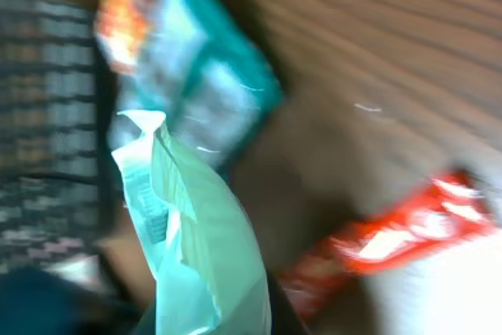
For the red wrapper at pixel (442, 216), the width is 1.2 inches.
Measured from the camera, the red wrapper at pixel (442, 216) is 8.2 inches away.
